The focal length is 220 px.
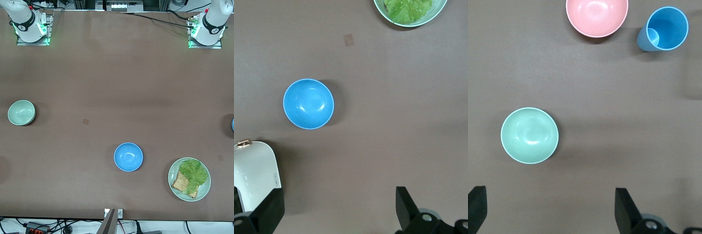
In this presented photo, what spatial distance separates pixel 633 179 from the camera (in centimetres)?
59.0

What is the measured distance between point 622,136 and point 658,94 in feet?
0.450

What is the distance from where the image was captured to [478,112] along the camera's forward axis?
0.535 meters

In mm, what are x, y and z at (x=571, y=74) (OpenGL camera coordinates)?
(-35, 104, -538)

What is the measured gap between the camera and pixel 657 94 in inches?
22.10

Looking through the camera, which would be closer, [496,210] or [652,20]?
[652,20]

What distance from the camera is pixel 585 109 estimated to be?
0.554 m

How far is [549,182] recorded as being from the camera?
22.67 inches

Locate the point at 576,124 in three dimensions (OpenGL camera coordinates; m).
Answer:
(-0.022, -0.019, -0.558)

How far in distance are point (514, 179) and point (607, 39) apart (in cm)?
43.0

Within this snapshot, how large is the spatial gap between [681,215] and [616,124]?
12.28 inches

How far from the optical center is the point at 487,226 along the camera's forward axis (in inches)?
22.89

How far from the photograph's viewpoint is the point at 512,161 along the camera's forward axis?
1.840 feet

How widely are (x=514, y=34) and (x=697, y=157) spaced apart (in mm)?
560

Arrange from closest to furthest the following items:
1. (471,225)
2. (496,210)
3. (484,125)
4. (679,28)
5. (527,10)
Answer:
(471,225), (679,28), (527,10), (484,125), (496,210)

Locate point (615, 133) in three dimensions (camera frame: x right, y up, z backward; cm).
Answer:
(7.7, -4.1, -56.8)

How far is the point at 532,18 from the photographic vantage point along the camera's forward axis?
0.511 meters

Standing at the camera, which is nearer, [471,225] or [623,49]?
[471,225]

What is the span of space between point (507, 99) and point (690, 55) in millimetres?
465

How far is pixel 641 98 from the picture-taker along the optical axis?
56.0 cm

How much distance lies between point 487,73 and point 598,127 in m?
0.308

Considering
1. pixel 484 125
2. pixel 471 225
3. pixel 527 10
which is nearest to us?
pixel 471 225

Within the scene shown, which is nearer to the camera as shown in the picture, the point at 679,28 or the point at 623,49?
the point at 679,28
